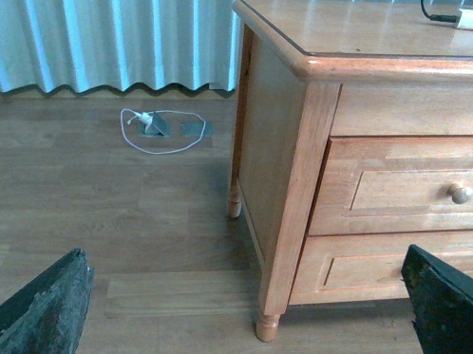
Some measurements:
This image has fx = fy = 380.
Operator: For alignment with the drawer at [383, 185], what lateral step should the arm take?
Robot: right by 21.9 cm
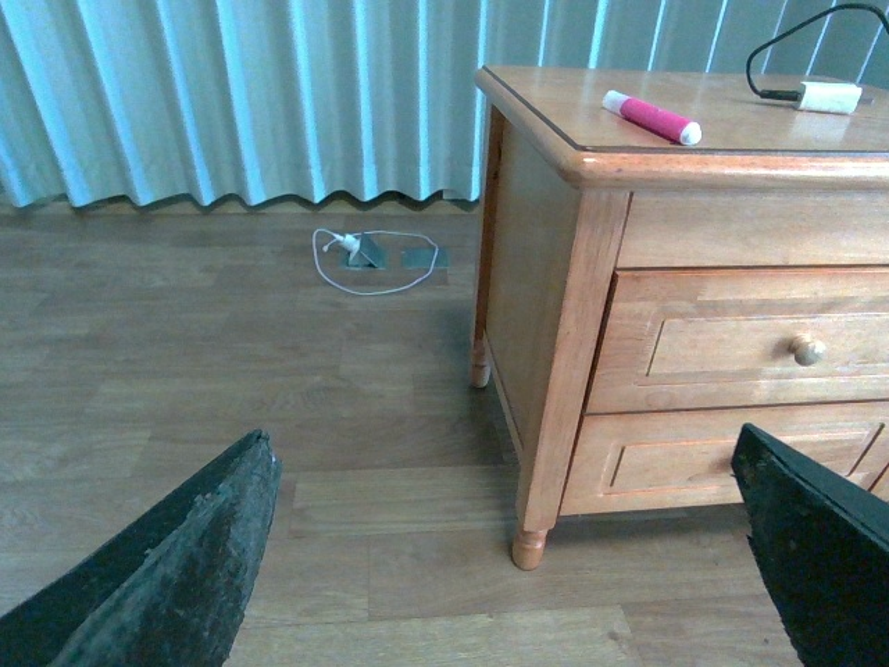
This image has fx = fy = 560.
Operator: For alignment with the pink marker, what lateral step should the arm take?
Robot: right by 14.8 cm
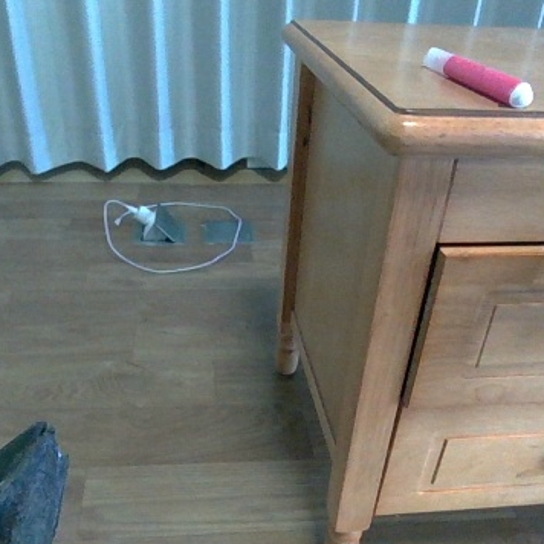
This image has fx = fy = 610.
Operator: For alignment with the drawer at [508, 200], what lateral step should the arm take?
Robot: right by 17.1 cm
